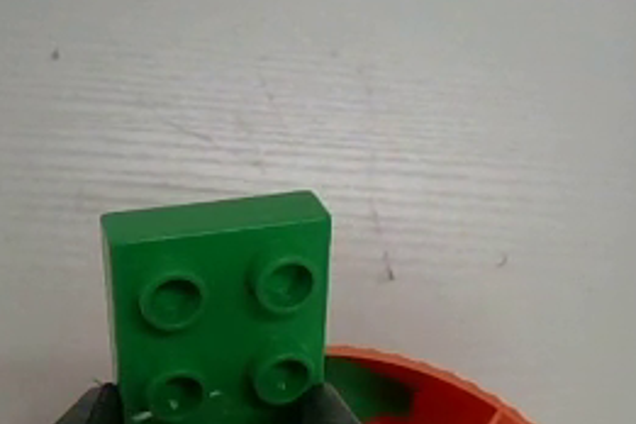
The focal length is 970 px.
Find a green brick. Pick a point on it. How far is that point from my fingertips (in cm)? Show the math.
Where the fingertips would meet: pixel (214, 407), depth ≈ 14.9 cm
Green brick: pixel (220, 286), depth ≈ 13.5 cm
Ahead = object depth - fingertip depth = 13.5 - 14.9 = -1.4 cm
Right of the fingertips ≈ 0.1 cm
Down from the fingertips ≈ -1.9 cm
Straight-line distance = √(ahead² + right² + down²) = √((-1.4)² + 0.1² + (-1.9)²) = 2.4 cm
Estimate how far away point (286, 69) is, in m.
0.302
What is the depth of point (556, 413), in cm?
31.0
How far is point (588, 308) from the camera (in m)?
0.312
